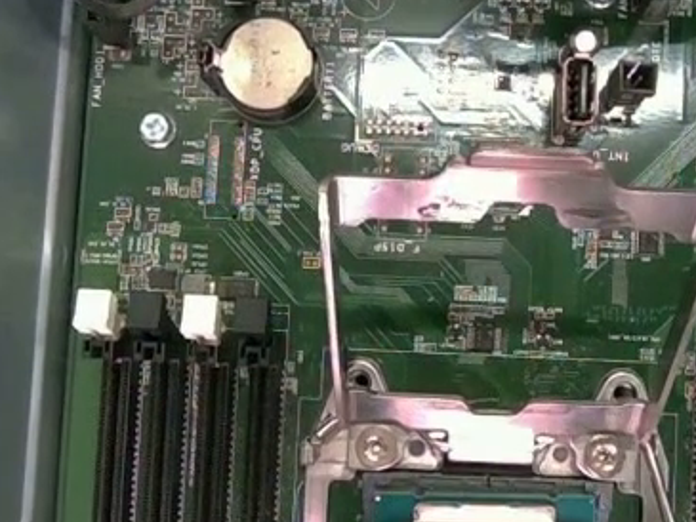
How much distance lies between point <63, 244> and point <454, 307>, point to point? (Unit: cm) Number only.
8.5

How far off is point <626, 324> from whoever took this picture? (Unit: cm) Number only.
15.6

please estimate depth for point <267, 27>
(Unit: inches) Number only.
6.5

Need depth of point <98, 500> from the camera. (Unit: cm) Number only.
16.3

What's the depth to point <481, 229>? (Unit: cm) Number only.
15.8

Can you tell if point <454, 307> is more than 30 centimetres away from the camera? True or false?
false

